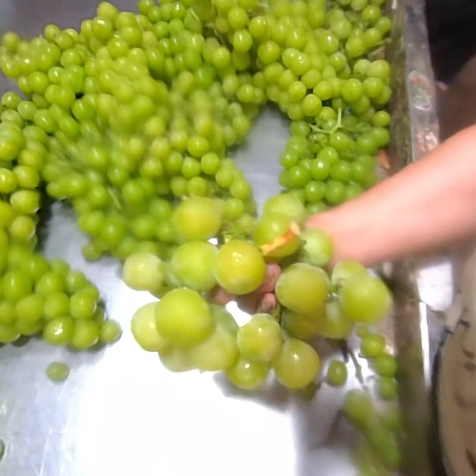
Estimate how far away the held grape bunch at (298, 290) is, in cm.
23.6
